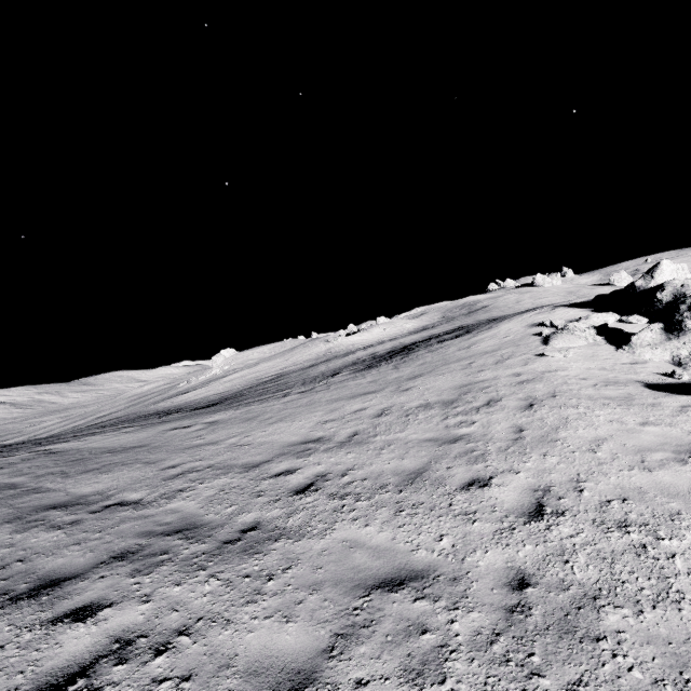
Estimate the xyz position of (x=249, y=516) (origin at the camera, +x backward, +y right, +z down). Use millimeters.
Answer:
(-6324, -1749, 3132)

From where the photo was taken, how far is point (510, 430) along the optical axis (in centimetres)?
769

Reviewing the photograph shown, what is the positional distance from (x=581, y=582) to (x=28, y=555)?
8.34m

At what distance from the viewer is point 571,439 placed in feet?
22.0

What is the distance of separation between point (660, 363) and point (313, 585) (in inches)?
498

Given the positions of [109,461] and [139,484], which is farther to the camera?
[109,461]

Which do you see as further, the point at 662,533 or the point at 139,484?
the point at 139,484

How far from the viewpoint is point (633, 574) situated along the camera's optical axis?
381cm

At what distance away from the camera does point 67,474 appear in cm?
1089

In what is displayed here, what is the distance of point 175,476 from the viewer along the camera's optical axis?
29.3 ft

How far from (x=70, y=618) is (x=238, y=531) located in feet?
7.40

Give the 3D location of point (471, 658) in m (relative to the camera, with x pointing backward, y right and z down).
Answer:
(-3.14, 1.14, 2.84)

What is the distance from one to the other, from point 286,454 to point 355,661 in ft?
19.9

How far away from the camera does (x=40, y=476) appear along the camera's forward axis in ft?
36.6

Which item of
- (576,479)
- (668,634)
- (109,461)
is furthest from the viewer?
(109,461)

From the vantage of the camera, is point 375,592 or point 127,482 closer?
point 375,592

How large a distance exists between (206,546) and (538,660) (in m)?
4.61

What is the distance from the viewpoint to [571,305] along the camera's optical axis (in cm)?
2047

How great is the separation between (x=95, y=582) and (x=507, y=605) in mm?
5405

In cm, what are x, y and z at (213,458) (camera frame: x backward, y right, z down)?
(-992, -380, 324)

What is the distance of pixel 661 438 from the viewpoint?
6.36 m

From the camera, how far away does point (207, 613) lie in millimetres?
4043

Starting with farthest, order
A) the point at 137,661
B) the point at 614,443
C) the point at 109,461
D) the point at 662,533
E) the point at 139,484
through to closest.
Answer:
the point at 109,461 > the point at 139,484 > the point at 614,443 > the point at 662,533 > the point at 137,661
